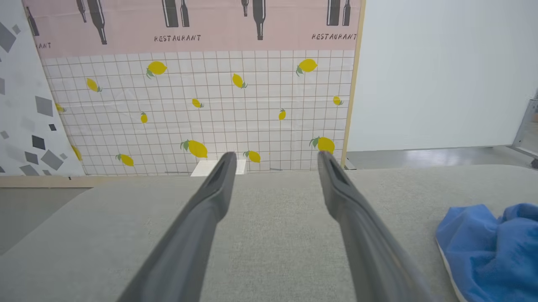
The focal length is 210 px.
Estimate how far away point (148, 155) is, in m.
0.95
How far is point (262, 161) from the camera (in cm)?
98.1
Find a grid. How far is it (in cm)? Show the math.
Pixel: (236, 125)
Edge pixels: (60, 116), (347, 108)
Size in the image = √((347 - 60)² + (116 - 108)²) = 287 px
Actual size ≈ 126.0 cm
Distance from the camera = focal length × actual size / size in the image = 210 × 126.0 / 287 = 92.2 cm
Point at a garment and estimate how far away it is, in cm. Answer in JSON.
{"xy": [488, 246], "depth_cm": 19.5}
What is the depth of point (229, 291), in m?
0.21
